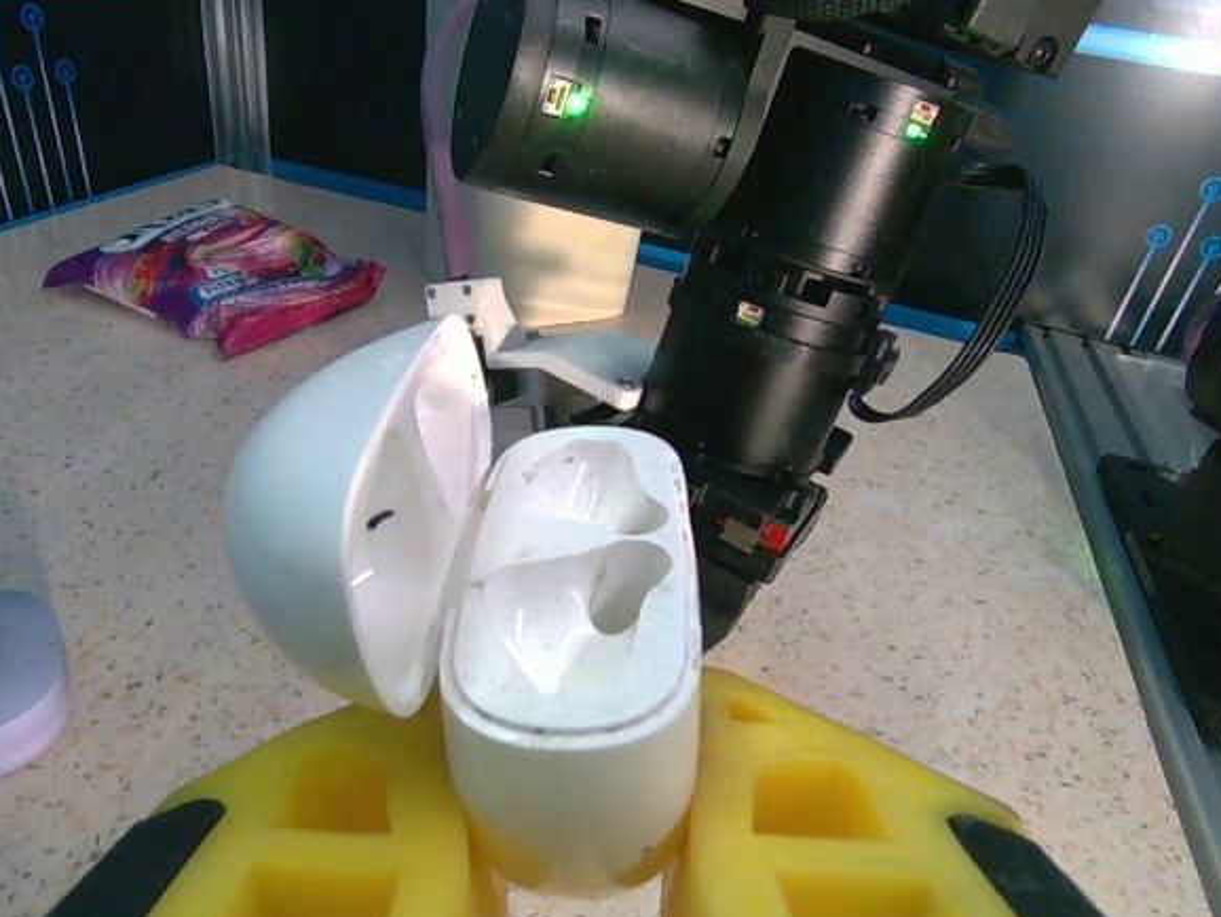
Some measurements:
Q: Which side, right or left, should the arm veer to deliberately nudge the snack packet seen at (231, 275)?
A. left B. right
A: A.
Q: Hit the lid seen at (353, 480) sideways toward the nearest side edge of the frame. Which way is that, right or left?
A. left B. right
A: A.
Q: To centre the lid in view, should the wrist camera pan right or left?
A. right B. left
A: B.
